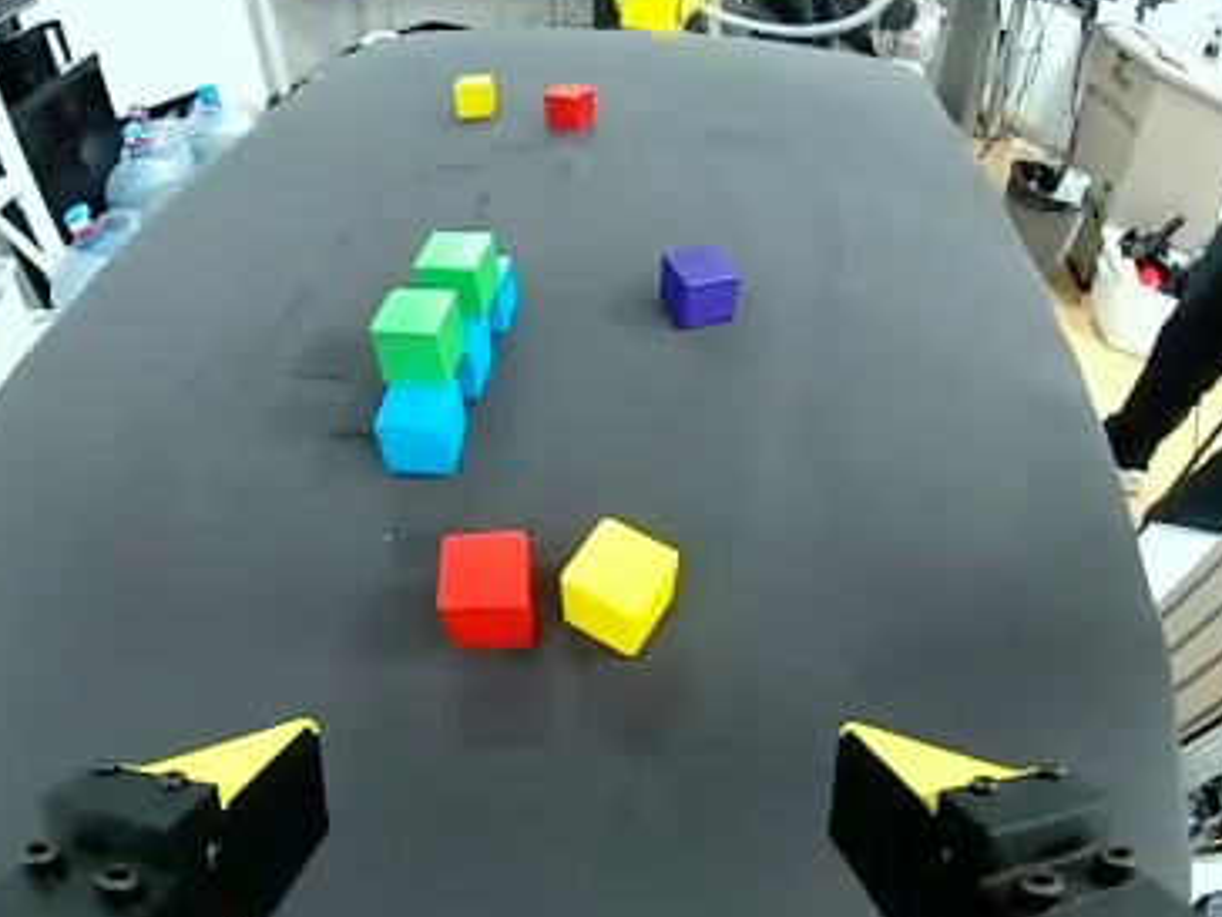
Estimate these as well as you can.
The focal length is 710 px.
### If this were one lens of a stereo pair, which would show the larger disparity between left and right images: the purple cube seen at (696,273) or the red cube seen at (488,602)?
The red cube

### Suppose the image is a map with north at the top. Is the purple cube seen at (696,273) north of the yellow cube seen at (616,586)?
Yes

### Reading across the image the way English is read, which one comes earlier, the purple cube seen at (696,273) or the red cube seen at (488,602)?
The red cube

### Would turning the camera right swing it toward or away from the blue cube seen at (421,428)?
Away from

